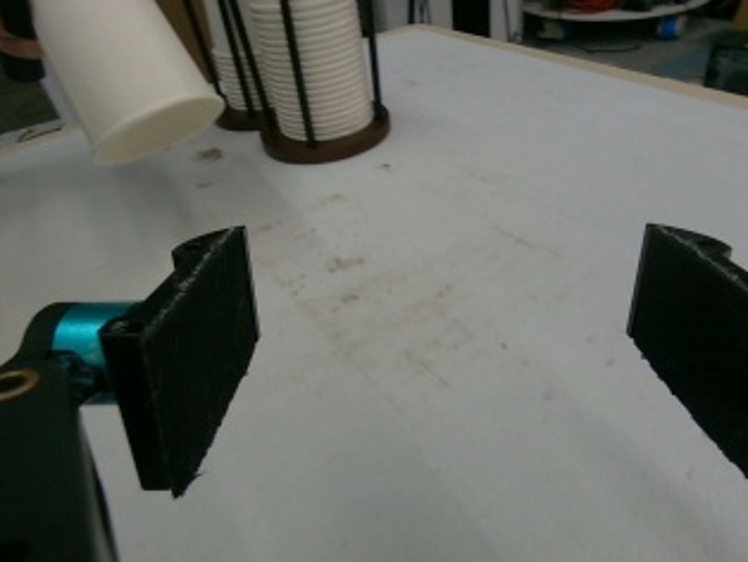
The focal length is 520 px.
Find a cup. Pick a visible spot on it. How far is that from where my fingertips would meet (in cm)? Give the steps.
Where the fingertips would meet: pixel (443, 315), depth ≈ 11.2 cm
Cup: pixel (122, 72), depth ≈ 23.1 cm
Forward = object depth - fingertip depth = 23.1 - 11.2 = 11.9 cm
Right of the fingertips ≈ -13.4 cm
Down from the fingertips ≈ -10.2 cm
Distance = sqrt(forward^2 + right^2 + down^2) = sqrt(11.9^2 + (-13.4)^2 + (-10.2)^2) = 20.6 cm
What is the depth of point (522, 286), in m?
0.258
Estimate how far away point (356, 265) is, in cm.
28.7
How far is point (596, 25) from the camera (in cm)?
264.1
